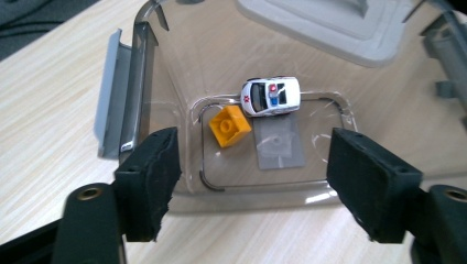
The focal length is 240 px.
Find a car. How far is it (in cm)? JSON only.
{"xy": [270, 96], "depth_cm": 24.6}
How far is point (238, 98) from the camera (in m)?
0.291
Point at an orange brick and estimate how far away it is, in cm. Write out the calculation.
Location: (230, 127)
Endpoints: (213, 134), (244, 116)
Span in pixels = sqrt((244 - 213)^2 + (134 - 116)^2) = 36 px
Actual span: about 3.8 cm
Depth = focal length * actual span / span in pixels = 240 * 3.8 / 36 = 25.3 cm
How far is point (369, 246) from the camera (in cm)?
23.4
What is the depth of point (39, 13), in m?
1.175
